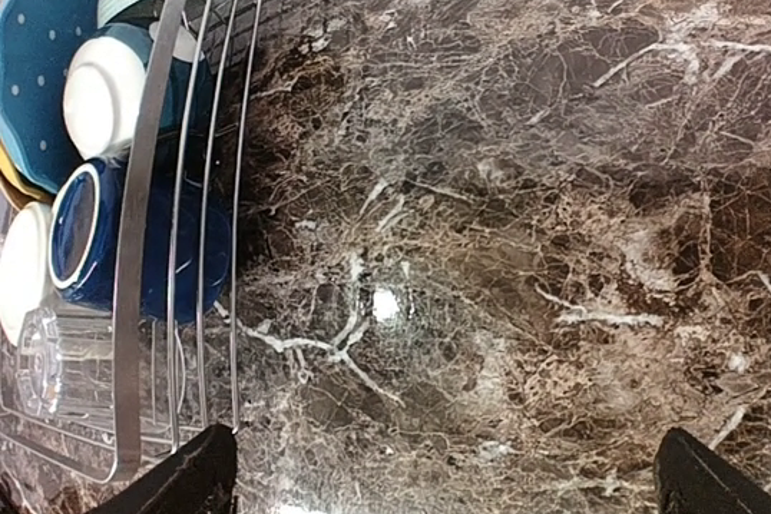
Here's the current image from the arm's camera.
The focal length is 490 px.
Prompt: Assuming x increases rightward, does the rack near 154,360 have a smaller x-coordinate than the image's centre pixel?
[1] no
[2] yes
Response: [2] yes

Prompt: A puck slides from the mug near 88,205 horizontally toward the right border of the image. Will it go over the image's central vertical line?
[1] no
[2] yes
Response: [2] yes

